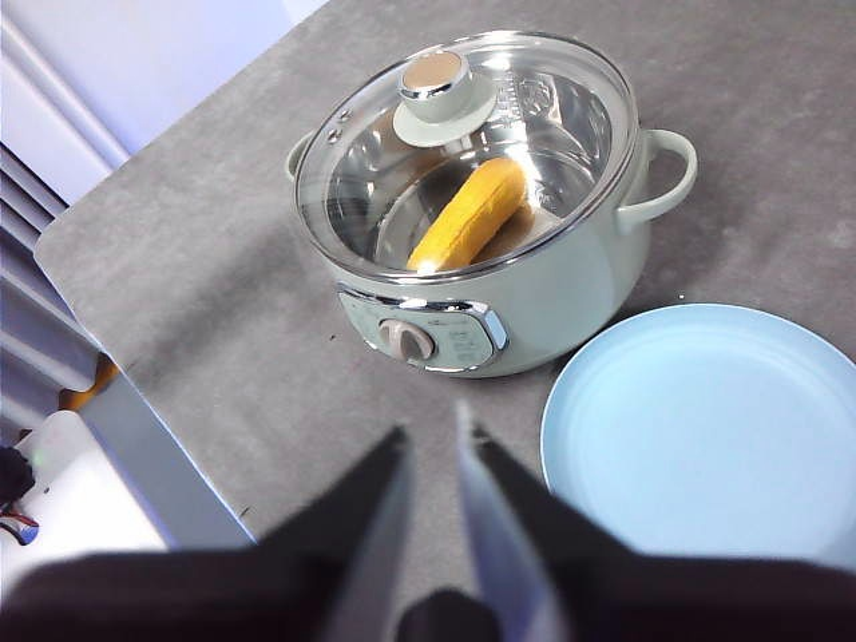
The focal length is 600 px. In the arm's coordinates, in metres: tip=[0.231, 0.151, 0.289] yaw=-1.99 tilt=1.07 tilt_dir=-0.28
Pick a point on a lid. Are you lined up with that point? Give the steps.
Lid: at (539, 100)
Spot straight below the gripper: below the image
Offset right in the image ≈ 0.041 m
Offset up in the image ≈ 0.358 m
Image right, in the arm's axes = (cos(yaw), sin(yaw)) = (cos(-1.99), sin(-1.99)) = (-0.407, -0.913)
Image up, in the arm's axes = (-sin(yaw), cos(yaw)) = (0.913, -0.407)
Move = offset right · image right + offset up · image up = 0.041 · (-0.407, -0.913) + 0.358 · (0.913, -0.407) = (0.310, -0.183) m
New position = tip + move = (0.231, 0.151) + (0.310, -0.183) = (0.541, -0.032) m
Distance to move = √(0.310² + (-0.183)²) = 0.360 m
Lined up (within 0.02 m)? 0.360 ≥ 0.02, so no
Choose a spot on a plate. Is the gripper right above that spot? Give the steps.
Plate: at (700, 421)
Spot straight below the gripper: below the image
Offset right in the image ≈ 0.111 m
Offset up in the image ≈ 0.134 m
Image right, in the arm's axes = (cos(yaw), sin(yaw)) = (cos(-1.99), sin(-1.99)) = (-0.407, -0.913)
Image up, in the arm's axes = (-sin(yaw), cos(yaw)) = (0.913, -0.407)
Move = offset right · image right + offset up · image up = 0.111 · (-0.407, -0.913) + 0.134 · (0.913, -0.407) = (0.077, -0.156) m
New position = tip + move = (0.231, 0.151) + (0.077, -0.156) = (0.308, -0.005) m
Distance to move = √(0.077² + (-0.156)²) = 0.174 m
Lined up (within 0.02 m)? 0.174 ≥ 0.02, so no
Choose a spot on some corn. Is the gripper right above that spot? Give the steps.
Corn: at (491, 193)
Spot straight below the gripper: below the image
Offset right in the image ≈ -0.003 m
Offset up in the image ≈ 0.288 m
Image right, in the arm's axes = (cos(yaw), sin(yaw)) = (cos(-1.99), sin(-1.99)) = (-0.407, -0.913)
Image up, in the arm's axes = (-sin(yaw), cos(yaw)) = (0.913, -0.407)
Move = offset right · image right + offset up · image up = -0.003 · (-0.407, -0.913) + 0.288 · (0.913, -0.407) = (0.264, -0.114) m
New position = tip + move = (0.231, 0.151) + (0.264, -0.114) = (0.495, 0.037) m
Distance to move = √(0.264² + (-0.114)²) = 0.288 m
Lined up (within 0.02 m)? 0.288 ≥ 0.02, so no
